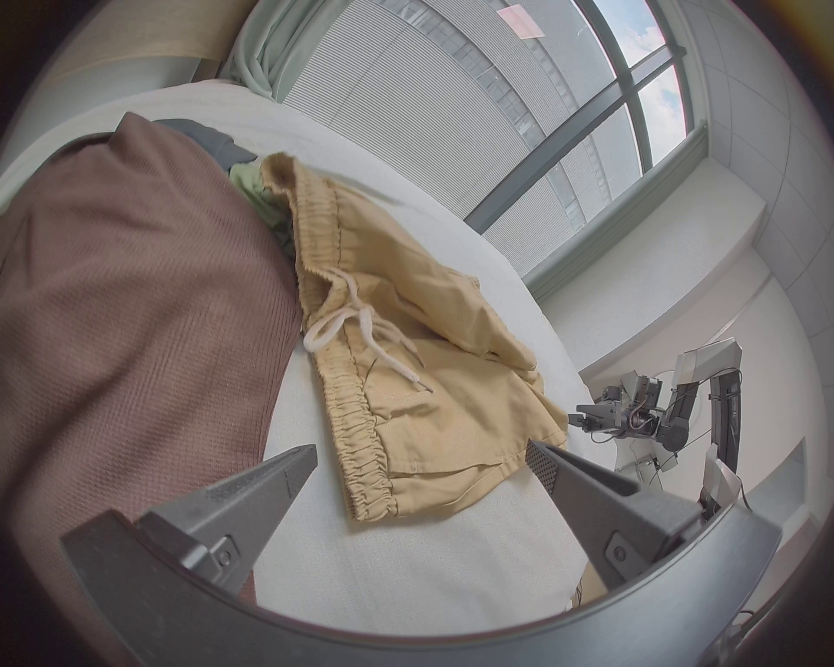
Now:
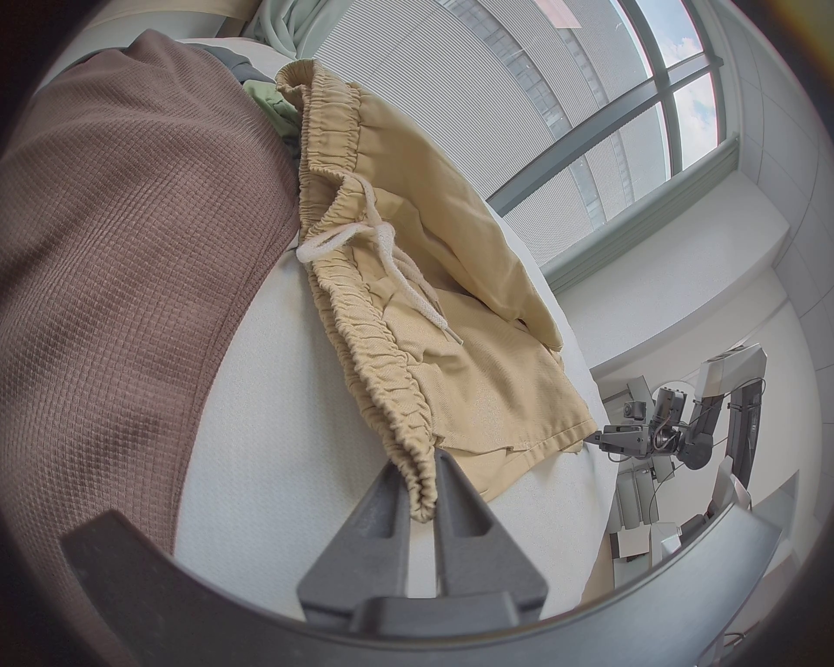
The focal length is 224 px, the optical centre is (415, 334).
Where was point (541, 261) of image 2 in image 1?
[524, 270]
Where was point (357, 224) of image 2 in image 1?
[346, 309]
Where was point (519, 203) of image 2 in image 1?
[501, 215]
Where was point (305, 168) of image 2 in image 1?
[300, 267]
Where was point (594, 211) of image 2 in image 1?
[573, 212]
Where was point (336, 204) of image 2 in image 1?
[328, 300]
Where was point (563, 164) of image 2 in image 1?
[539, 174]
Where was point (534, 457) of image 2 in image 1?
[508, 468]
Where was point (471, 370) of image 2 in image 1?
[442, 407]
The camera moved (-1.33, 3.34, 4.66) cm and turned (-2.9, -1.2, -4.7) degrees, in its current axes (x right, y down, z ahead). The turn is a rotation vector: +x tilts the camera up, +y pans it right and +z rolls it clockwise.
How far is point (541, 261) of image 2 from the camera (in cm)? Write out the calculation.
In image 1: (524, 270)
Lens distortion: too large to triangulate
Depth ≈ 165.6 cm
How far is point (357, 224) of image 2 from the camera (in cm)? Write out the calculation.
In image 1: (346, 309)
Lens distortion: too large to triangulate
Depth ≈ 11.9 cm
